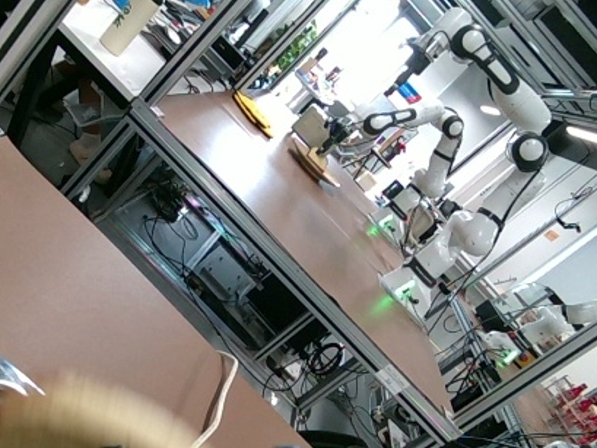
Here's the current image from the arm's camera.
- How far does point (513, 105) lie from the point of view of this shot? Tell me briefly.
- 1.79 m.
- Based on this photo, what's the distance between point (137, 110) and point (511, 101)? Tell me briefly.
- Close to 1.11 m.
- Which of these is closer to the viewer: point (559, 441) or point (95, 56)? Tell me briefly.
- Point (95, 56), it seems.
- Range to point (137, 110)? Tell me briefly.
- About 1.35 m.
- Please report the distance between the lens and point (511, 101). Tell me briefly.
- 1.78 m, roughly.
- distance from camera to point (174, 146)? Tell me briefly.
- Looks like 1.37 m.
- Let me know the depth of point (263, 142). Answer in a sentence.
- The camera is 2.20 m from point (263, 142).
